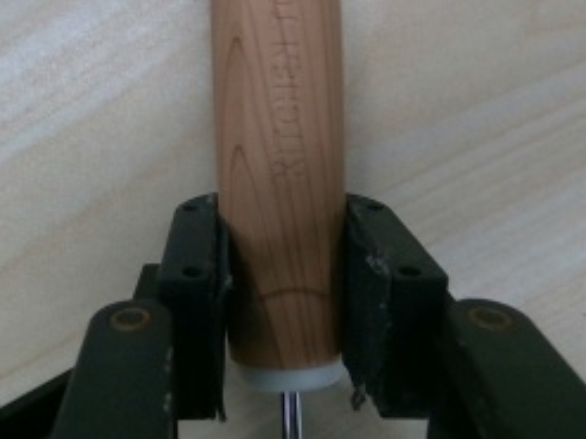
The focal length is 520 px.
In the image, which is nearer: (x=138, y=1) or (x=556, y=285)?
(x=138, y=1)

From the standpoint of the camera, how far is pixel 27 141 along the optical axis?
0.10 metres

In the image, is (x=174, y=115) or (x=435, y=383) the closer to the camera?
(x=435, y=383)

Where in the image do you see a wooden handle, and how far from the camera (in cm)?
[276, 93], 8.3 cm

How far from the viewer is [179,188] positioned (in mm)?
110

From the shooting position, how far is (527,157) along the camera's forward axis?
0.12 metres

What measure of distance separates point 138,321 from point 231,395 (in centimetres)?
4.7

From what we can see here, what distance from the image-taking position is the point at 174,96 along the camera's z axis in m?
0.11

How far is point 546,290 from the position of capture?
0.13 meters

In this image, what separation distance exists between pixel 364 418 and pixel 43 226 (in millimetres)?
86

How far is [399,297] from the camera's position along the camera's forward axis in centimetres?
7.5

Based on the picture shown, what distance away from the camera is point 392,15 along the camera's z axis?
112 millimetres

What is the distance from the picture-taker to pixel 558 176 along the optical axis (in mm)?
124

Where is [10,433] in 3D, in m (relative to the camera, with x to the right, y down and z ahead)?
(-0.035, 0.027, 0.062)

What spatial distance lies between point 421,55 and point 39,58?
0.08 metres

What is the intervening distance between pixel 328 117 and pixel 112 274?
5.9cm

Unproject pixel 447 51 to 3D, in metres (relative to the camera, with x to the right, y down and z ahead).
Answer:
(0.033, -0.037, 0.115)

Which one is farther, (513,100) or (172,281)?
(513,100)
